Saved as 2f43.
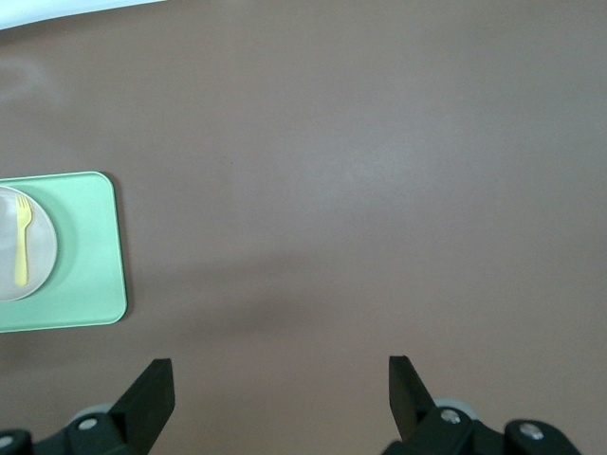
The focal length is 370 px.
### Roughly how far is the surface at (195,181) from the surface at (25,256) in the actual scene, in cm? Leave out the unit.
32.5

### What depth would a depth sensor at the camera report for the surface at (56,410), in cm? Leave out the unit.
65.7

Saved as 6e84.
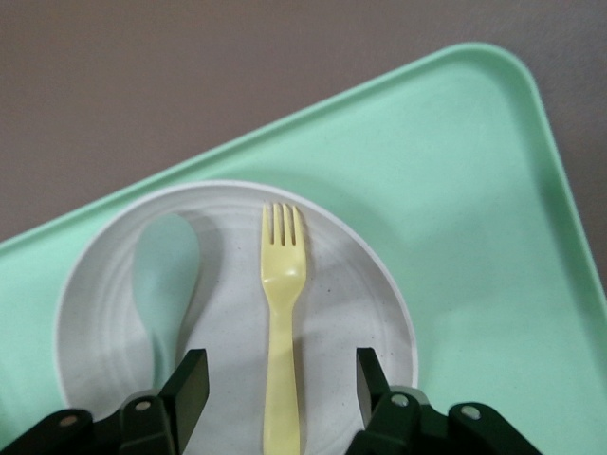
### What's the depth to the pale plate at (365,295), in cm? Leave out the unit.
20.2

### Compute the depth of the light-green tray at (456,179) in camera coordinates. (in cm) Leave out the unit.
19.6

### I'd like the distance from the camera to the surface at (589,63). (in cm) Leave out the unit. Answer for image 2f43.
60.9

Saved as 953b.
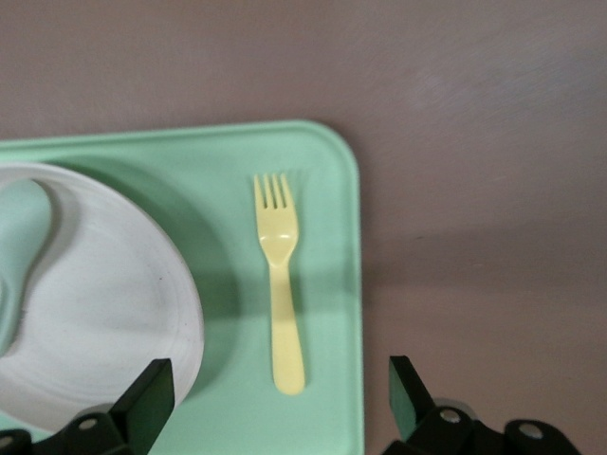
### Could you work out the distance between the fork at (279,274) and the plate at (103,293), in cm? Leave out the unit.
12.5

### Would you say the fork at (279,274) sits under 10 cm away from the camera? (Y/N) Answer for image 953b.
N

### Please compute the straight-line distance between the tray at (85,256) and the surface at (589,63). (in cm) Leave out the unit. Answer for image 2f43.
91.8

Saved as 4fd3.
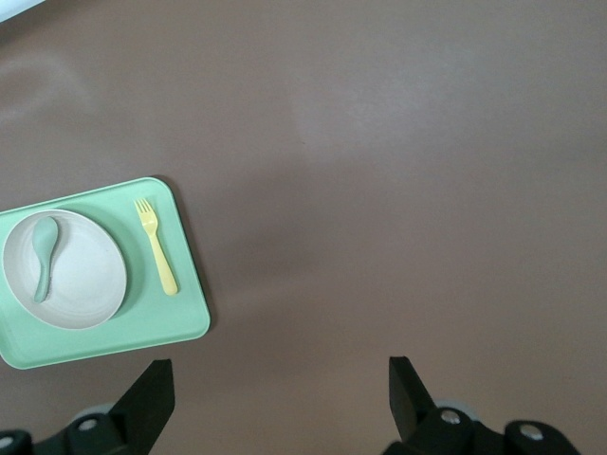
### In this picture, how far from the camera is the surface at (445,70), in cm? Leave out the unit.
48.3

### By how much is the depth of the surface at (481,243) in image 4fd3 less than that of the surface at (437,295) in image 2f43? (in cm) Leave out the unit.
10.3

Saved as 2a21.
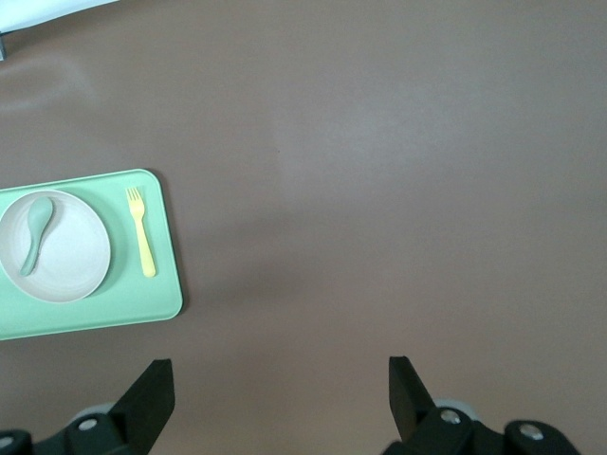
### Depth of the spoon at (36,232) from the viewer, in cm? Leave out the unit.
61.6

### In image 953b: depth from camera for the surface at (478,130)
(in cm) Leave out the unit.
21.1

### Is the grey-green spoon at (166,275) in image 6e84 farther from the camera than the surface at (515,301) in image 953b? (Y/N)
N

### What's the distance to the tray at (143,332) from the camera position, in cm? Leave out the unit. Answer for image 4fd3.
60.1

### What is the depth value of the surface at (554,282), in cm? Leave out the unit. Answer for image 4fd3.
53.9

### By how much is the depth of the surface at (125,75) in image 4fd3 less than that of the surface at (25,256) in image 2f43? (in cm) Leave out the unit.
11.8

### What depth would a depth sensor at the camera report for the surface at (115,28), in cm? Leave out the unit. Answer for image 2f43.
61.6

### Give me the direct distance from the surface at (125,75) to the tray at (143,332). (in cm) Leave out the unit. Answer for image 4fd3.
39.7

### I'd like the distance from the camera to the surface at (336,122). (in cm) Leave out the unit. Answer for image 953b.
21.6

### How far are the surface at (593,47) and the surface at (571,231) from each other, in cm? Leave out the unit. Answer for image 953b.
10.3

